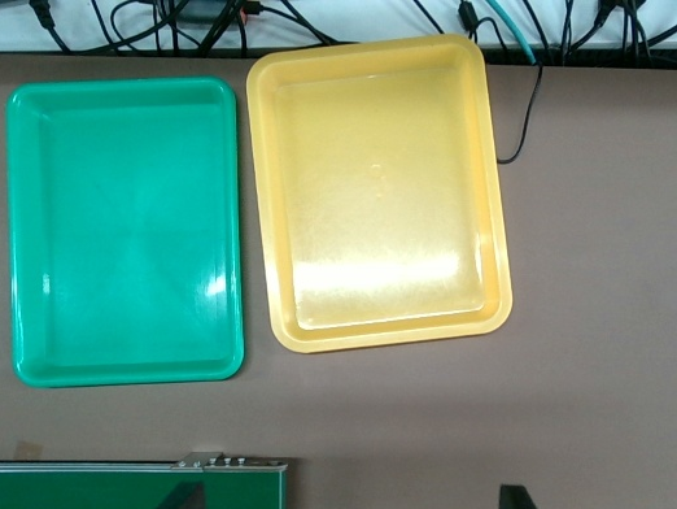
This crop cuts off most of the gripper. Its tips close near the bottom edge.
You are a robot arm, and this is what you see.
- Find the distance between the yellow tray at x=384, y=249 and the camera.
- 57.4 centimeters.
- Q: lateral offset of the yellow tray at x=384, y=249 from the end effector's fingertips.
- Right: 0.9 centimeters.
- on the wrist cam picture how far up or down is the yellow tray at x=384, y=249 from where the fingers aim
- Up: 8.4 centimeters.
